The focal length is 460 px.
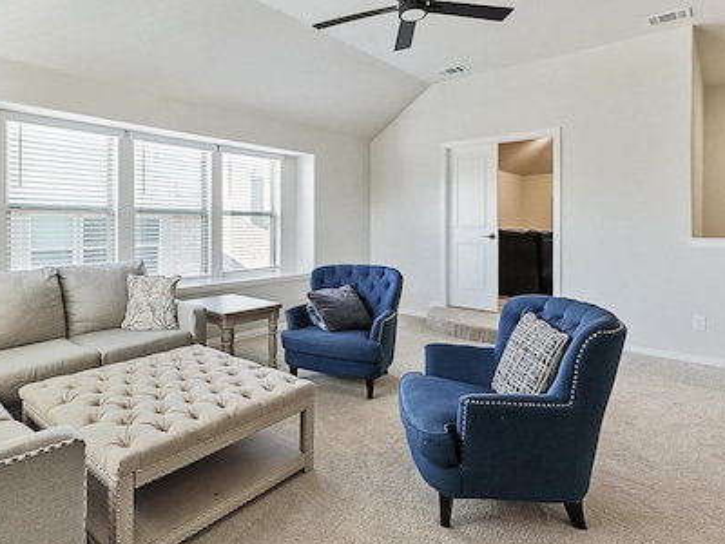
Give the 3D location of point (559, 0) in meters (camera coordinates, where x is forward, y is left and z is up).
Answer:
(3.68, -1.53, 2.17)

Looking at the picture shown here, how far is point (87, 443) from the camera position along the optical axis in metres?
1.67

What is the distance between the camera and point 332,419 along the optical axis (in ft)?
10.1

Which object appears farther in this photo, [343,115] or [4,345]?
[343,115]

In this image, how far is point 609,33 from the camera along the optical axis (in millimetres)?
4398

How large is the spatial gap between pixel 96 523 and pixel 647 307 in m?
4.81

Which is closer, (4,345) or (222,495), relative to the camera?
(222,495)

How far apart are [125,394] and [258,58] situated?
317cm

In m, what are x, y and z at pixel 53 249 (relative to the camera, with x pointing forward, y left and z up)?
(3.63, 2.65, 0.20)

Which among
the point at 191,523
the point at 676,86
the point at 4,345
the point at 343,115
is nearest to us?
the point at 191,523

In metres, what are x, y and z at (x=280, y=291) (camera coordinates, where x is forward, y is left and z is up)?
(5.55, 1.03, -0.20)

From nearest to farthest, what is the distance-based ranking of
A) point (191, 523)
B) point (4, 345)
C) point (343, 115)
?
1. point (191, 523)
2. point (4, 345)
3. point (343, 115)

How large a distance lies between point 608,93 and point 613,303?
2.07 metres

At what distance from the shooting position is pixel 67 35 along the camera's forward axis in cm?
291

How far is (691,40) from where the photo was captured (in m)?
4.29

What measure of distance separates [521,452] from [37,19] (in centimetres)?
374

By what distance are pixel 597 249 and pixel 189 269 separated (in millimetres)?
4197

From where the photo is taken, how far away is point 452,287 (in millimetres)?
6184

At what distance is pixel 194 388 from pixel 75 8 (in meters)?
2.66

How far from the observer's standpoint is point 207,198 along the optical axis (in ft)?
16.1

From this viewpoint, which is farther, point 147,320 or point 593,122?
point 593,122

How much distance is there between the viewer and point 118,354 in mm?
2849

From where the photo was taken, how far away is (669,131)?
4524 mm
